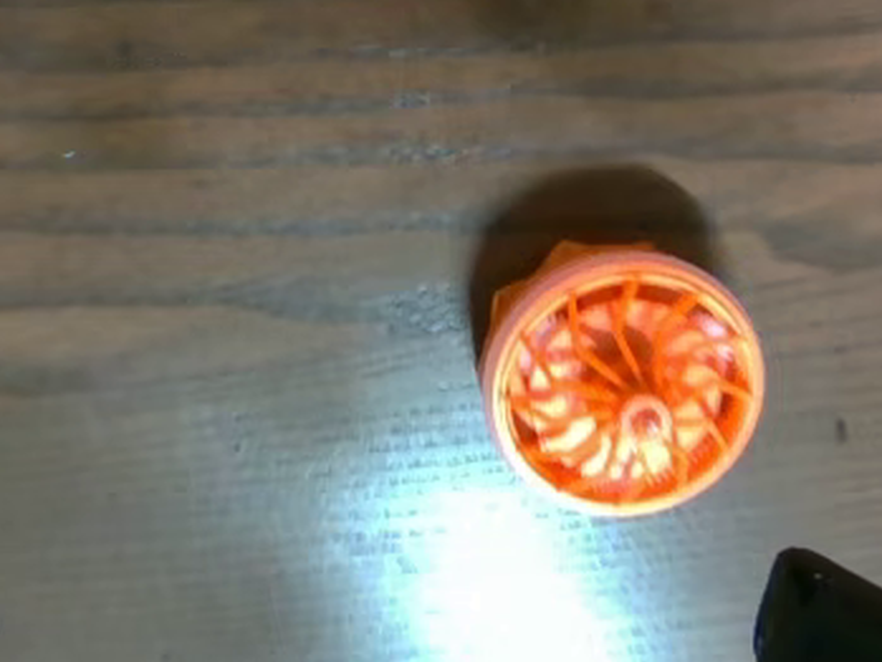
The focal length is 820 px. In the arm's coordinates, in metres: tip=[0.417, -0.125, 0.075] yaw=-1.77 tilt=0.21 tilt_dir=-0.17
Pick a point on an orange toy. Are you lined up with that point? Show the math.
Orange toy: at (620, 352)
Where the gripper would land: (354, 360)
Error right in the image ≈ 0.048 m
Error up in the image ≈ 0.011 m
Image right, in the arm's axes = (cos(yaw), sin(yaw)) = (cos(-1.77), sin(-1.77)) = (-0.198, -0.980)
Image up, in the arm's axes = (-sin(yaw), cos(yaw)) = (0.980, -0.198)
Move = error right * image right + error up * image up = 0.048 * (-0.198, -0.980) + 0.011 * (0.980, -0.198) = (0.001, -0.049) m
Goal = tip + move = (0.417, -0.125) + (0.001, -0.049) = (0.418, -0.174) m
Length of the move = sqrt(0.001^2 + (-0.049)^2) = 0.049 m
Lined up (within 0.02 m)? 0.049 >= 0.02, so no
